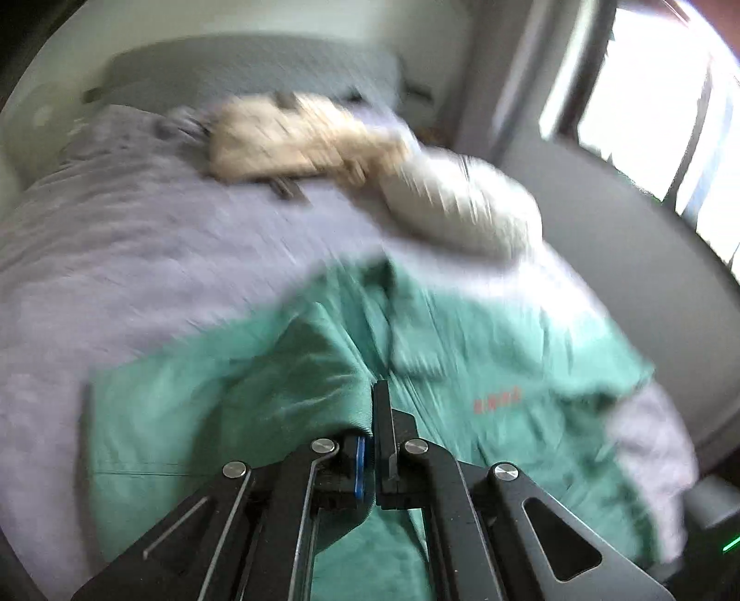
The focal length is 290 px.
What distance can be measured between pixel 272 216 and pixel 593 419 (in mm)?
587

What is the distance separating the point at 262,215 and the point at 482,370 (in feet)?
1.354

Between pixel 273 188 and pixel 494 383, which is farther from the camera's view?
pixel 273 188

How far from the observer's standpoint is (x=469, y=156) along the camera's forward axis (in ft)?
4.500

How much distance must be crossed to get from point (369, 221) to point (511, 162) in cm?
122.4

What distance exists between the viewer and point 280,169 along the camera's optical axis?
1.719 feet

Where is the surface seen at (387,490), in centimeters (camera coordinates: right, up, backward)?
(0.4, -4.7, -6.7)

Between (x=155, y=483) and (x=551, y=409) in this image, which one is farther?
(x=551, y=409)

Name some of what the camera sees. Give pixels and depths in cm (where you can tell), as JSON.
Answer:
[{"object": "beige pillow", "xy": [295, 139], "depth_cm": 51.9}, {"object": "white pillow", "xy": [463, 204], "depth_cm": 45.9}, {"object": "lavender bedspread", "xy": [138, 254], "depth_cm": 30.3}, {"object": "grey headboard", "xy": [231, 70]}, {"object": "bright window", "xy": [648, 93]}]

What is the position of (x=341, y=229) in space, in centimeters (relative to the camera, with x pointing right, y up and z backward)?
(-5.3, 14.3, -46.8)

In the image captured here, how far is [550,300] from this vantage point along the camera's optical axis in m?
0.465

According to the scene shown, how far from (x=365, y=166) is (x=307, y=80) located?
2.941 feet

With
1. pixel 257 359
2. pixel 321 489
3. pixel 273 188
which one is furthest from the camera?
pixel 273 188

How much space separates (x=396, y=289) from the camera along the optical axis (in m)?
0.344

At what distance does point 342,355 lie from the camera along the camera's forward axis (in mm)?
164

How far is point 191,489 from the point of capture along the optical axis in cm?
15.3

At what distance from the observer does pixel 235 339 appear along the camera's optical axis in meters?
0.254

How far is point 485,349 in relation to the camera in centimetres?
34.1
